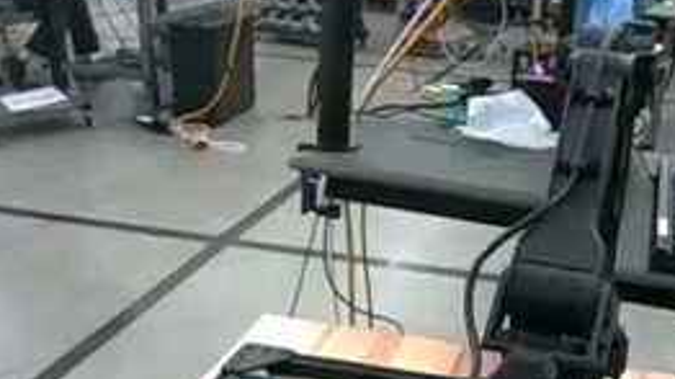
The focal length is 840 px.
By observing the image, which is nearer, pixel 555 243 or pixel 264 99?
pixel 555 243

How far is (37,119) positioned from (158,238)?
172.0 cm

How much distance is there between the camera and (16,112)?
4669 millimetres

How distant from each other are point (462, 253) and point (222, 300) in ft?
3.02

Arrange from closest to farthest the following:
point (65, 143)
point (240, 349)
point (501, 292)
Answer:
point (501, 292)
point (240, 349)
point (65, 143)

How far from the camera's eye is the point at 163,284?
3183 millimetres

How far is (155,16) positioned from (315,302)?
96.00 inches

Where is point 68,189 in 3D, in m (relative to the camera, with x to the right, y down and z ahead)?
(-1.143, 0.015, 4.055)

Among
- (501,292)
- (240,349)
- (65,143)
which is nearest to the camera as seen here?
(501,292)

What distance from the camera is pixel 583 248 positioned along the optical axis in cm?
54.4

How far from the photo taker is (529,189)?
3.665ft

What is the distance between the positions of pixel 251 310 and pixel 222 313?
9.3cm

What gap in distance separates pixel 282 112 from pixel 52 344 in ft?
8.86

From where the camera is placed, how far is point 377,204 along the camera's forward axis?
46.97 inches

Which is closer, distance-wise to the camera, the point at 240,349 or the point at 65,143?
the point at 240,349

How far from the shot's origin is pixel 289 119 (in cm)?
514.4

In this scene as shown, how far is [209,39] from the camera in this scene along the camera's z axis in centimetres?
486.9

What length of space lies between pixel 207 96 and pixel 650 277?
13.547 ft

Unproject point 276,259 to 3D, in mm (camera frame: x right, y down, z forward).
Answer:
(-218, 275, 3380)

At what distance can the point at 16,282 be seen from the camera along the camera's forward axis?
3233 mm

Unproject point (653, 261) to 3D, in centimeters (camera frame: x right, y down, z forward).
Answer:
(41.2, 9.2, 104.0)

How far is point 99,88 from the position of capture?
5.44 meters

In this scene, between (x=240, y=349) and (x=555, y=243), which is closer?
(x=555, y=243)
